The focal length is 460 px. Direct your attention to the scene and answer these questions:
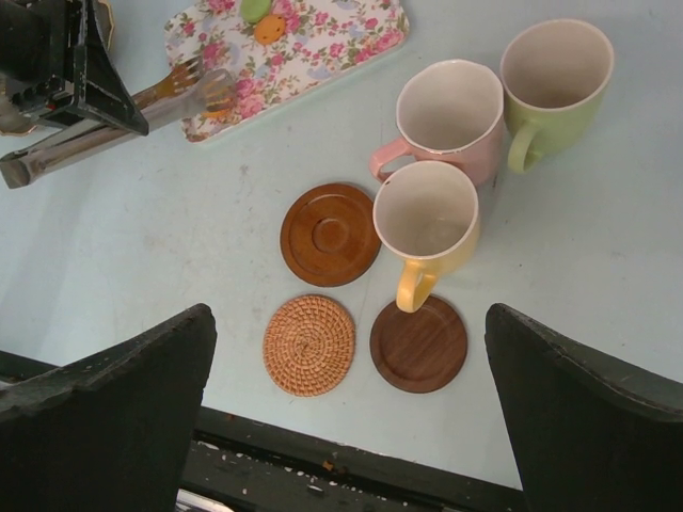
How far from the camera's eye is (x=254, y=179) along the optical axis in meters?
0.534

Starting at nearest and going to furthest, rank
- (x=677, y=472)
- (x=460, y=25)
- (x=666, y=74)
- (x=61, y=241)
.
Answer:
(x=677, y=472) → (x=666, y=74) → (x=460, y=25) → (x=61, y=241)

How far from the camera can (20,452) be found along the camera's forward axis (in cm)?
6.4

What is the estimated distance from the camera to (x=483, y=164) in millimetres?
378

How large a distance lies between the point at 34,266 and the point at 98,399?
0.647m

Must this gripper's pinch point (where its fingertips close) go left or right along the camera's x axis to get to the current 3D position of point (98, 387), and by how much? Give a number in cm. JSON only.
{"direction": "left", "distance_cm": 4.6}

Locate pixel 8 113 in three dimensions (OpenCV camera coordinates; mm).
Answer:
(-483, -206, 666)

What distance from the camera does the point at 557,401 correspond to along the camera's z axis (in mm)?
95

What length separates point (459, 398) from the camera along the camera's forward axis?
40.3 cm

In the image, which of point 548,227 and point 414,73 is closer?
point 548,227

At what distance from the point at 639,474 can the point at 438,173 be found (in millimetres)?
314

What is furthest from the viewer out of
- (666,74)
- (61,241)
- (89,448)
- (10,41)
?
(61,241)

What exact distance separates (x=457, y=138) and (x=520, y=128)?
0.068 meters

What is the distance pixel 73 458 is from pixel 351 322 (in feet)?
1.241

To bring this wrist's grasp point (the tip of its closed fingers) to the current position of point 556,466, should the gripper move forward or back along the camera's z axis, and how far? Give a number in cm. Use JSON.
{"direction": "back", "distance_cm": 5.4}

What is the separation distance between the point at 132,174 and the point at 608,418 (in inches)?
24.58

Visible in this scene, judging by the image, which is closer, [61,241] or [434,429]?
[434,429]

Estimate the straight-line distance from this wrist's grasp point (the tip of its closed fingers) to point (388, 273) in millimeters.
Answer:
307

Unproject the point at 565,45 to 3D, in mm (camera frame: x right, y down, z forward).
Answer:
(180, -170, 363)

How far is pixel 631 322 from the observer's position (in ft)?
1.227

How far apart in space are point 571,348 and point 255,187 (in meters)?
0.466

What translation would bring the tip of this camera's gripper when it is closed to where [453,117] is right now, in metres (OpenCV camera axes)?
(0.096, -0.140, 0.252)

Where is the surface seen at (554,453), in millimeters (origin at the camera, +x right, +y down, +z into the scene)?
(45, 42, 96)

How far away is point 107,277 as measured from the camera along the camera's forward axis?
569 mm

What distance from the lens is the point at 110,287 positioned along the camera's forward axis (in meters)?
0.563

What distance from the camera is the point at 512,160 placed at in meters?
0.361

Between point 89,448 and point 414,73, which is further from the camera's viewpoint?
point 414,73
